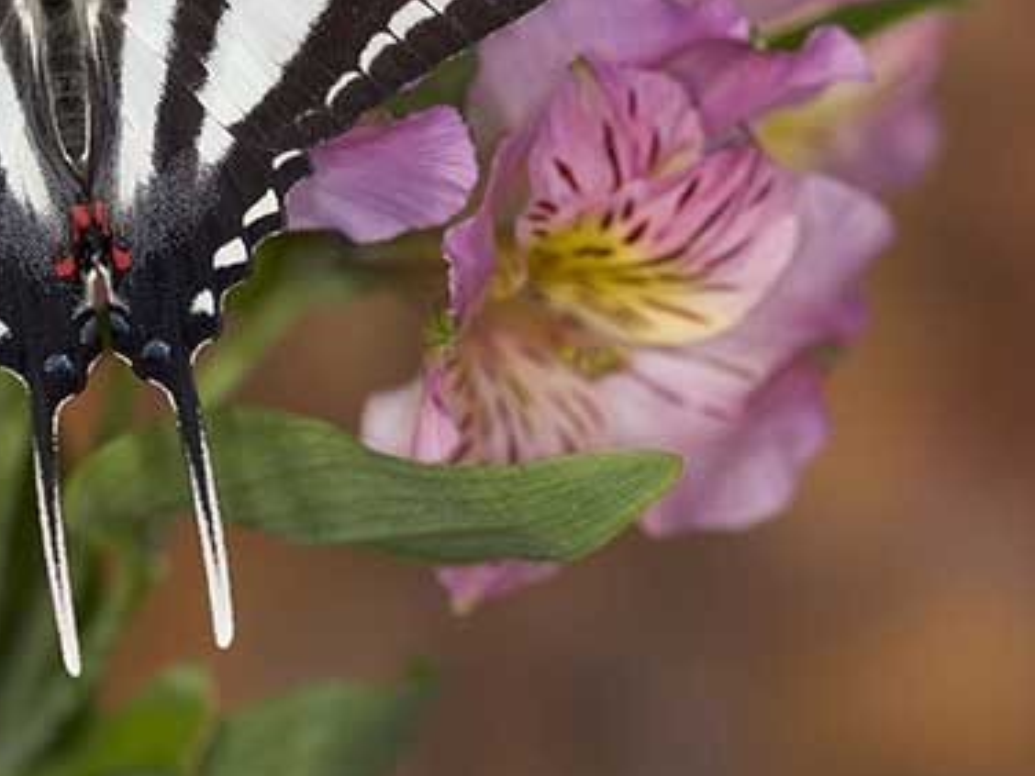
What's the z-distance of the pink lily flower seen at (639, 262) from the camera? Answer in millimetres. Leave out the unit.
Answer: 316
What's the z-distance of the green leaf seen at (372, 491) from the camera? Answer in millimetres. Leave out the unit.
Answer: 290
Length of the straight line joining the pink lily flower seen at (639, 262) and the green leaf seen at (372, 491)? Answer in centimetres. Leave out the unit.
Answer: 3.9
